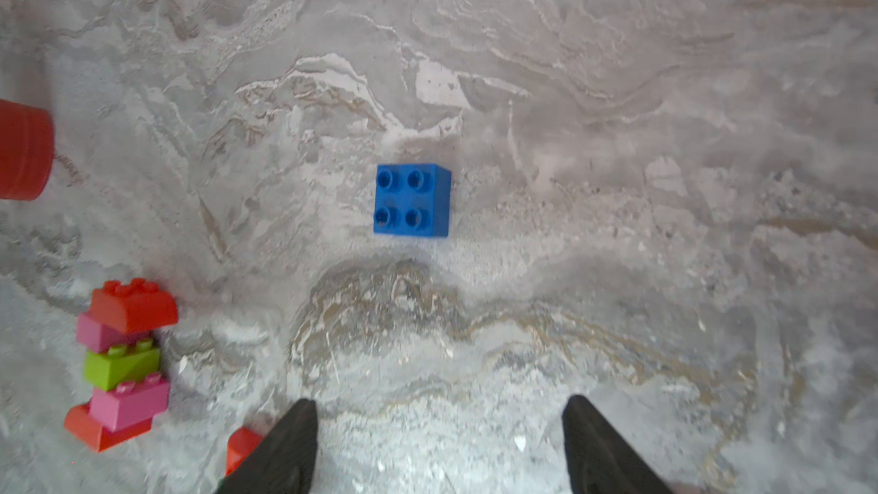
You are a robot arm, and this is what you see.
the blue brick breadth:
4cm
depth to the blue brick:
17cm
